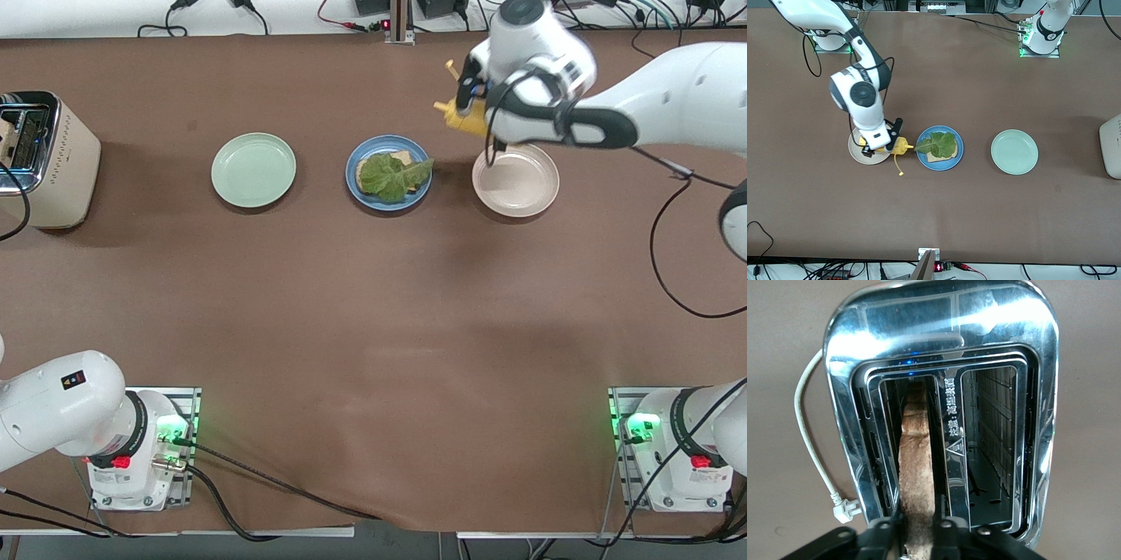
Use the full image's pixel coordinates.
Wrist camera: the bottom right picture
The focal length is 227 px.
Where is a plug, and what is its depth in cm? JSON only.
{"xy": [843, 510], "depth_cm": 36.7}
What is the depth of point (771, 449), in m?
0.341
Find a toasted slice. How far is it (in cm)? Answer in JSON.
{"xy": [917, 472], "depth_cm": 13.2}
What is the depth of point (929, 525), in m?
0.131
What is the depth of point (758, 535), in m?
0.395
